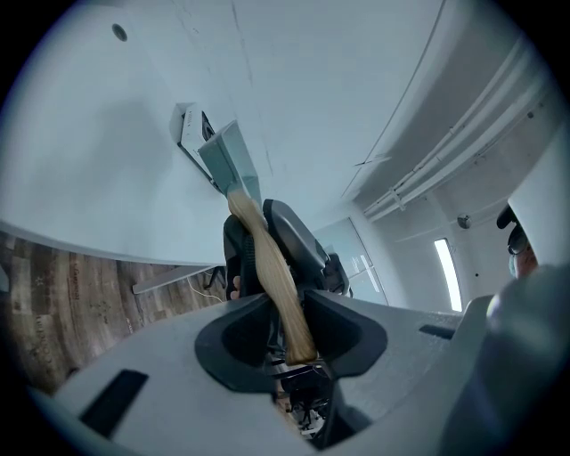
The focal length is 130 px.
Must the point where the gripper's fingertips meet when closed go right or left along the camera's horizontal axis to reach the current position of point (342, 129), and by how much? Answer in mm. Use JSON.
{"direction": "right", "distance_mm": 396}

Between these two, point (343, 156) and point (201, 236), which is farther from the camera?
point (343, 156)

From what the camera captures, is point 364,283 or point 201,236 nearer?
point 201,236

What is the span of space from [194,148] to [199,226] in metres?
0.262

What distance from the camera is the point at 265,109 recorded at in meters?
0.530

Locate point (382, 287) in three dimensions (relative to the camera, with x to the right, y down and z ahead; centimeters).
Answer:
(184.6, 111.8, 213.1)

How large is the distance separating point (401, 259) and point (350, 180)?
6.268ft

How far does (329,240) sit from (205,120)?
2.416m

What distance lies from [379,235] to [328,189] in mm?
1577

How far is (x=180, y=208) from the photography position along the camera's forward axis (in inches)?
11.76

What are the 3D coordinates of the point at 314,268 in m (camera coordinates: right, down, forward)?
(0.024, 0.033, 0.109)

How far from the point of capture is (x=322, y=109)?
60.9 centimetres

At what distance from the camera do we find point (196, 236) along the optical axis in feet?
1.081

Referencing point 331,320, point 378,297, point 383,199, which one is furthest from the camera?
point 378,297

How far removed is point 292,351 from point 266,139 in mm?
882

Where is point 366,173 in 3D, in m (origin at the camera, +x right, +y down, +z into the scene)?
(1.078, -0.747, 1.570)

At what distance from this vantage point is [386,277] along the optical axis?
2.143 meters

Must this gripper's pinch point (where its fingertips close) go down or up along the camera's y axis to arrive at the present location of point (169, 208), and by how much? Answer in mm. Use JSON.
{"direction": "up", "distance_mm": 101}

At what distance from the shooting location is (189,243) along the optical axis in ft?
0.949

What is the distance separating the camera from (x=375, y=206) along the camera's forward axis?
2035 mm

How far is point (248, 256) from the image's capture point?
0.323 ft

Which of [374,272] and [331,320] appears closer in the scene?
[331,320]

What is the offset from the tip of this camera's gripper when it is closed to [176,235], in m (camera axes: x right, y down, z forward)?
(-0.258, -0.038, 0.149)

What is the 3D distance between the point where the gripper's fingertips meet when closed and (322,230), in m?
2.469

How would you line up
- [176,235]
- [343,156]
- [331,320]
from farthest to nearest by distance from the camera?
[343,156]
[176,235]
[331,320]

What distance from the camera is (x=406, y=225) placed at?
1860 millimetres

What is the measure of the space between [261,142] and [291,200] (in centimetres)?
90.2
